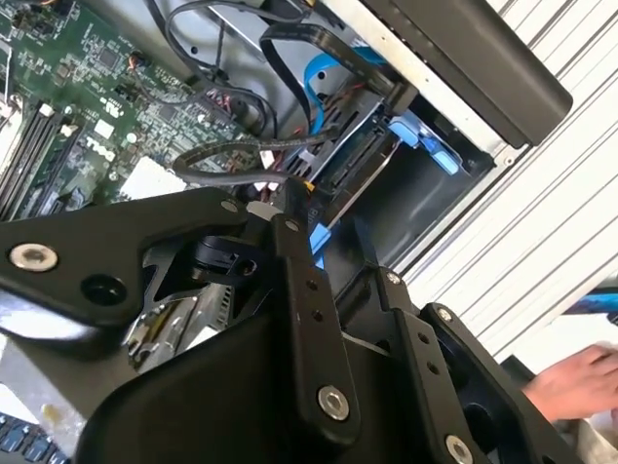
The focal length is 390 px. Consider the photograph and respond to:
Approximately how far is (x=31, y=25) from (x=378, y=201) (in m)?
0.306

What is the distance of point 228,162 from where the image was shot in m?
0.345

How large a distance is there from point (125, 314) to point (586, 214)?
17.81 inches

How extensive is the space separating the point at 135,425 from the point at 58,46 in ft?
1.164

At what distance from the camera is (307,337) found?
7.8 centimetres

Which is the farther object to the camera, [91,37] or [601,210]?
[601,210]

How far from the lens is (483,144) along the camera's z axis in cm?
19.5

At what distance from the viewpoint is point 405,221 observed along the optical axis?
0.252 m

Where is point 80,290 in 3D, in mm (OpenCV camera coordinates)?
(-39, 10, 65)

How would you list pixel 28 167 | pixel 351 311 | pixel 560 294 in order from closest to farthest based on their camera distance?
pixel 351 311
pixel 28 167
pixel 560 294

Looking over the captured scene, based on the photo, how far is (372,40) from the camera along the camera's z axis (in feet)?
0.571

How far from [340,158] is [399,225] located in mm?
69

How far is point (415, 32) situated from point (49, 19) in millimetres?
292

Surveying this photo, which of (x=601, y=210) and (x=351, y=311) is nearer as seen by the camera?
(x=351, y=311)

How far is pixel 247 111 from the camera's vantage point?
33.4 cm

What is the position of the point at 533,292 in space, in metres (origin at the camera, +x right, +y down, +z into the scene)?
(0.253, 0.068, 0.432)

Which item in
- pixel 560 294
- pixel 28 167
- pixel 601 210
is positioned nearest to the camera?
pixel 28 167

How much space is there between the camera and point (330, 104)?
0.816 ft

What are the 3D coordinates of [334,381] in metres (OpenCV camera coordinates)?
(0.005, 0.028, 0.071)

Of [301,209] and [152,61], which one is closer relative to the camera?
[301,209]

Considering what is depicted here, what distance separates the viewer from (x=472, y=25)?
6.88 inches

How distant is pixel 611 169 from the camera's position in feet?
1.213
